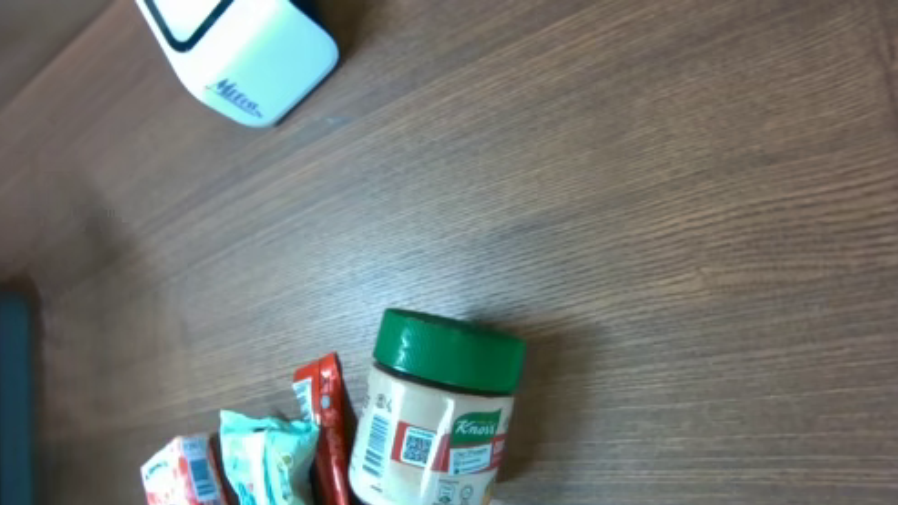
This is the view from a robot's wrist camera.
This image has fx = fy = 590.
[request] For the white barcode scanner at (250, 51) to reach the round green lid at (456, 354), which vertical direction in the image does it need to move?
A) down
B) up
[reply] A
[request] In the photo, is the round green lid at (456, 354) further right or further left than the white barcode scanner at (250, 51)?
A) left
B) right
[reply] B
[request] Hey, can you tell me if the round green lid at (456, 354) is narrower than 4 centimetres?
A) No
B) Yes
[reply] B
